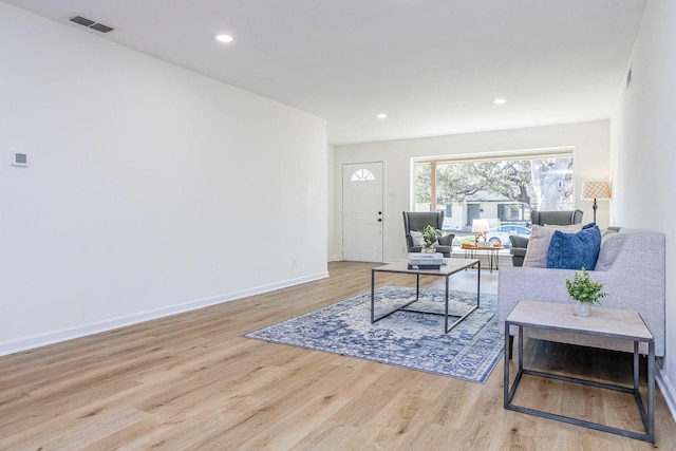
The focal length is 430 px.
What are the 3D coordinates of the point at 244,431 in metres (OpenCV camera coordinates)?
(-0.41, 0.90, 1.89)

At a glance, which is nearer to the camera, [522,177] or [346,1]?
[346,1]

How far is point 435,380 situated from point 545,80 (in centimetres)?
371

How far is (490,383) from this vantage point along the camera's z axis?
2396 millimetres

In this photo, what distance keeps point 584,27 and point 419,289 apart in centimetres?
314

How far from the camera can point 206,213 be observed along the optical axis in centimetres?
451

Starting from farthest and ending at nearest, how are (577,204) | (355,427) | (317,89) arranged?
(577,204), (317,89), (355,427)

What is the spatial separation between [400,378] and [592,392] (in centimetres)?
100

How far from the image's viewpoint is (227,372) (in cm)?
261

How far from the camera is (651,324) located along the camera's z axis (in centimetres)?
235

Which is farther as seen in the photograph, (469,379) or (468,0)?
(468,0)

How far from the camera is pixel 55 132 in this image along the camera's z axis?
323 cm

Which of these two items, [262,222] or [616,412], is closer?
[616,412]

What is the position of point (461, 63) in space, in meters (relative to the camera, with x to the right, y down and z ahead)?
(1.18, -1.56, 4.14)

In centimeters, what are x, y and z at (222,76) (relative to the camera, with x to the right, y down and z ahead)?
(-121, -156, 452)

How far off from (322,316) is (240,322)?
2.42 ft

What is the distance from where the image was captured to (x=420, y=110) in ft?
19.4

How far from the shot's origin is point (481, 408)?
2096 millimetres

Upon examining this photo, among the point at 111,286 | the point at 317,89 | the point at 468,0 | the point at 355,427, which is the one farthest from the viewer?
the point at 317,89

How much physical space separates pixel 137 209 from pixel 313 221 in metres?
2.81

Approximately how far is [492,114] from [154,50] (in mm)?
4483

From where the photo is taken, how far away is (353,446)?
176 centimetres

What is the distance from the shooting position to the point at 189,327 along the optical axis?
363 centimetres
